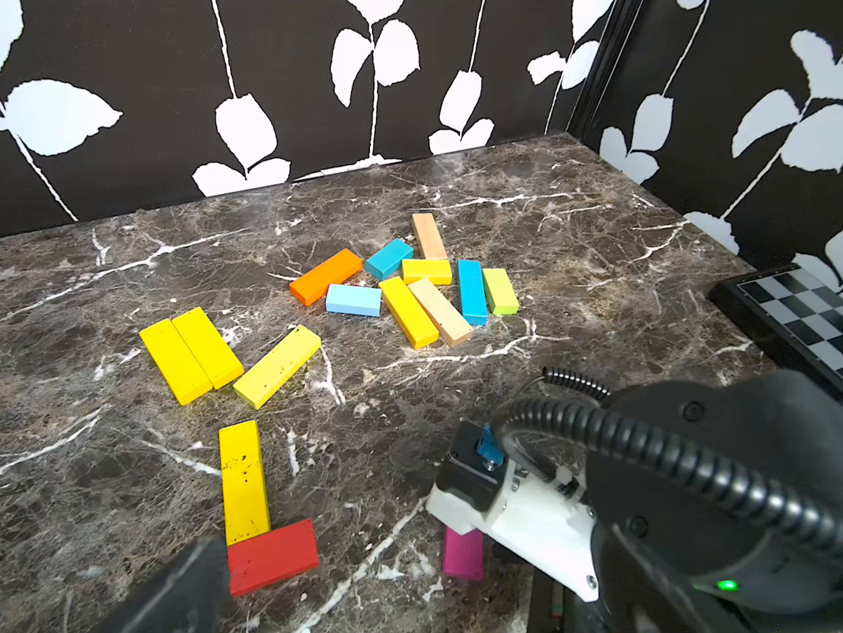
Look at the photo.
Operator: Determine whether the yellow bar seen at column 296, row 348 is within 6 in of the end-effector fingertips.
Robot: no
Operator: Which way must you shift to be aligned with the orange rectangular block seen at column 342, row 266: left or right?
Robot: left
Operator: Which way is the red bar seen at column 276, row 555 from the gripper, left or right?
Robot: left
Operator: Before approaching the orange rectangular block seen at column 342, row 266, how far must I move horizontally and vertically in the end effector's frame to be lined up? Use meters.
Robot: left 0.078 m, down 0.061 m
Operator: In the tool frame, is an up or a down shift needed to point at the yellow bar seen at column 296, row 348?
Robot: down
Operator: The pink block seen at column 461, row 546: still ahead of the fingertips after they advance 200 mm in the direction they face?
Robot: no
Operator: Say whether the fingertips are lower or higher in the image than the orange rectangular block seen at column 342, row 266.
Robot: lower
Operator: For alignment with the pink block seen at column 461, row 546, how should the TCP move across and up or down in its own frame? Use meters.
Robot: right 0.041 m, down 0.180 m
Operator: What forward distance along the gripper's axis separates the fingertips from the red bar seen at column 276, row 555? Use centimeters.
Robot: 11.7 cm
